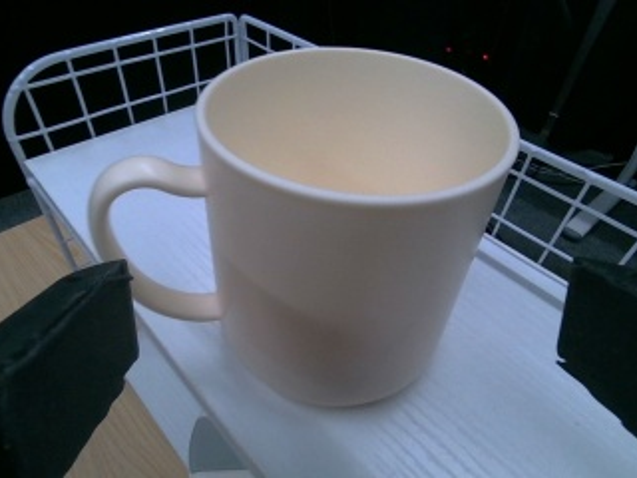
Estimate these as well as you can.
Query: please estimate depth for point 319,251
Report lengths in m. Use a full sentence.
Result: From where the picture was taken, point 319,251 is about 0.091 m away.
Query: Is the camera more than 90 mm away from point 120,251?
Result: Yes
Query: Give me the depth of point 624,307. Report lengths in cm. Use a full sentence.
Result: The z-distance from the camera to point 624,307 is 7.4 cm.
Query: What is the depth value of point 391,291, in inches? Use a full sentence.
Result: The camera sees point 391,291 at a depth of 3.9 in.
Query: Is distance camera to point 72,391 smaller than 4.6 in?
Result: Yes
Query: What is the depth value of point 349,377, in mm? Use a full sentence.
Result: From where the picture was taken, point 349,377 is about 126 mm away.
